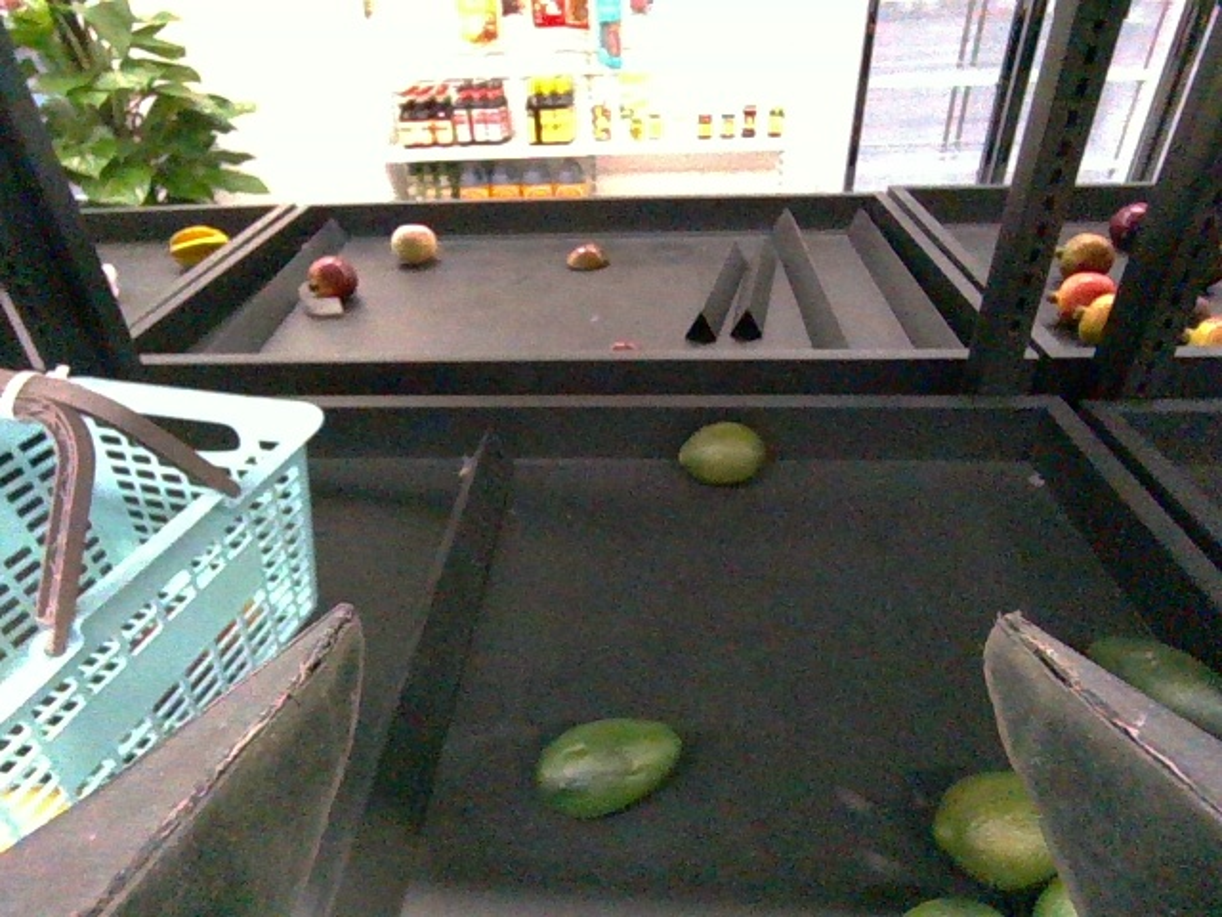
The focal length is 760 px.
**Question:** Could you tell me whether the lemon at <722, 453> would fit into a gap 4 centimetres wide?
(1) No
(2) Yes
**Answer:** (1)

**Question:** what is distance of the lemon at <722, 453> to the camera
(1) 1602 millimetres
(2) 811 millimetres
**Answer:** (2)

